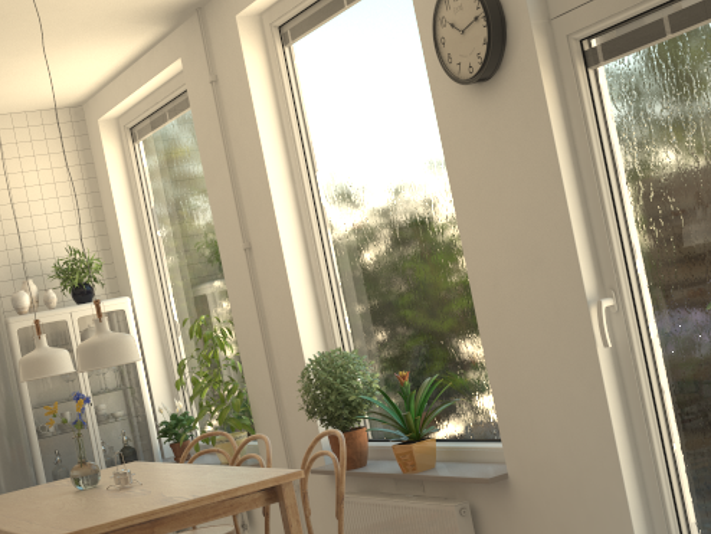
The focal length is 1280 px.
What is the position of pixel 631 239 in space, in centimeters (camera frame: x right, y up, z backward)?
(90, 9, -416)

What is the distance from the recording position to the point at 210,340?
25.1 ft

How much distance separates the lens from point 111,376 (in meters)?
7.88

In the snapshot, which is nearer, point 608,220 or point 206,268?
point 608,220

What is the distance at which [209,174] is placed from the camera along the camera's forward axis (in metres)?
6.82

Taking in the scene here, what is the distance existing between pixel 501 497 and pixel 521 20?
1800 millimetres

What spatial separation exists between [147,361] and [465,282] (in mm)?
3594

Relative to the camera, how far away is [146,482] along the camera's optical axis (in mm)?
4851

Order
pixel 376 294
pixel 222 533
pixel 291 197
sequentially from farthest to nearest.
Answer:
1. pixel 291 197
2. pixel 376 294
3. pixel 222 533

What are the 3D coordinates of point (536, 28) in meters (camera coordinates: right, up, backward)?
(0.60, 0.80, -4.26)

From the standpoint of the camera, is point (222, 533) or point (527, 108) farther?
point (222, 533)

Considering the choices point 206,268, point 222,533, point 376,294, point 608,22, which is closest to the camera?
point 608,22

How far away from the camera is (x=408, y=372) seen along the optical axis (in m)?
5.67

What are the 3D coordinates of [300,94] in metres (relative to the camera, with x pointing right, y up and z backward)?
(-0.27, 0.83, -6.14)

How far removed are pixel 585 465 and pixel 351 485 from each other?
5.91 ft

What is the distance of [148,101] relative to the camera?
25.6ft

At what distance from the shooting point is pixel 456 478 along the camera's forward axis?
4955 millimetres

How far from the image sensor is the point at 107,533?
4084mm

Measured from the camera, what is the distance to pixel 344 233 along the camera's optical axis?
598cm

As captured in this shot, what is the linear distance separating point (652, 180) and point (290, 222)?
2.53m

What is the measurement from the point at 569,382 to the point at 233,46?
2761mm

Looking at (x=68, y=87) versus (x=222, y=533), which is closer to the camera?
(x=222, y=533)

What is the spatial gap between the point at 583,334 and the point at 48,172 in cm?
498
